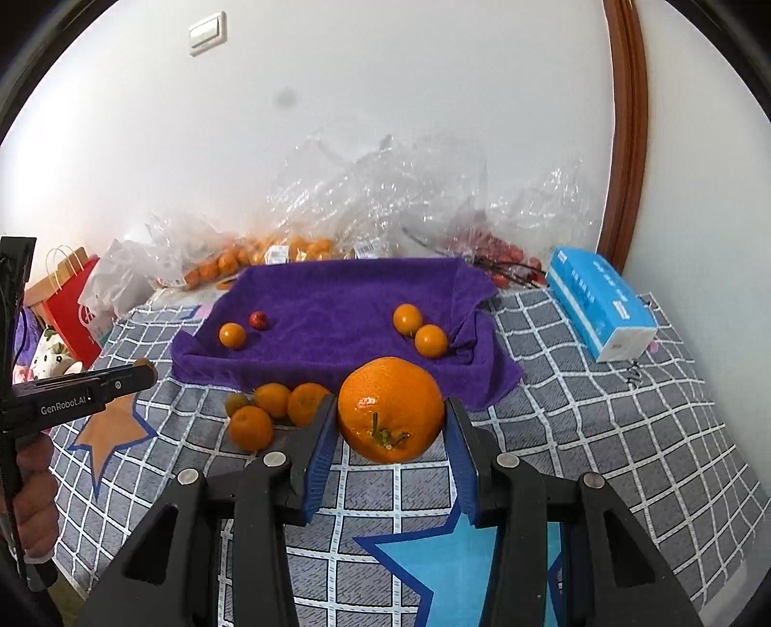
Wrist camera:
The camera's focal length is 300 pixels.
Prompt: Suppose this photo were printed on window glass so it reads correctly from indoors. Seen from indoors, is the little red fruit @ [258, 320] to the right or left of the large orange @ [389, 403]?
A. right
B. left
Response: B.

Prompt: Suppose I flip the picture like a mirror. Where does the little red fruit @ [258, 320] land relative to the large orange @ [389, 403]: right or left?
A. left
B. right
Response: B.

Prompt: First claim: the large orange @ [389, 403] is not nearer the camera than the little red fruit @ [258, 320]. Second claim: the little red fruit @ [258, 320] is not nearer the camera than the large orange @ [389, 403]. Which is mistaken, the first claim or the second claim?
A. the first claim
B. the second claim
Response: A.

